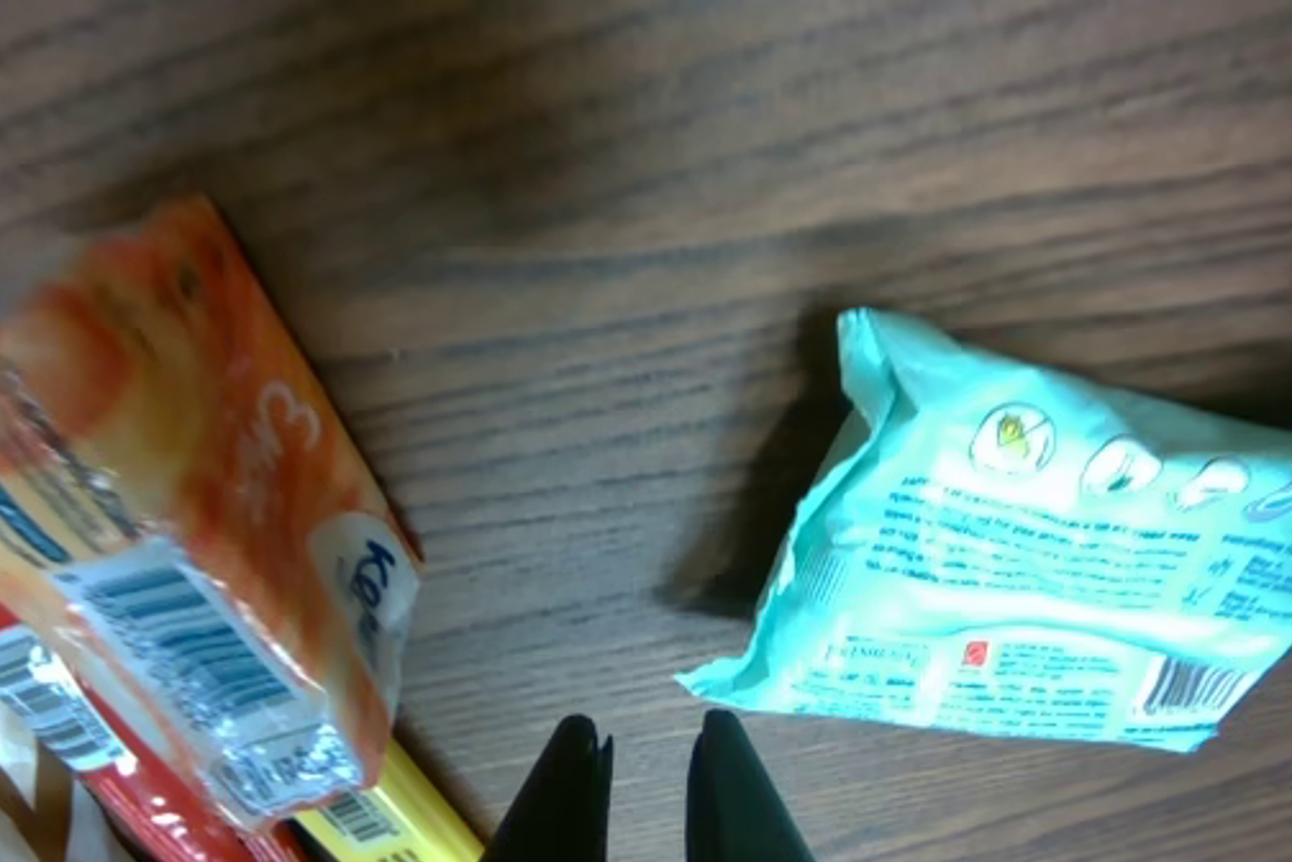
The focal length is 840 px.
In terms of the image's left and right, which way does the orange snack packet at column 111, row 445 go to reach the Pantree pouch at column 1075, row 547? right
Imagine the robot picked up the orange snack packet at column 111, row 445 and placed it at the Pantree pouch at column 1075, row 547. Would it have moved the object closer to the camera or farther from the camera? farther
Is the orange snack packet at column 111, row 445 under 2.6 cm wide? No.
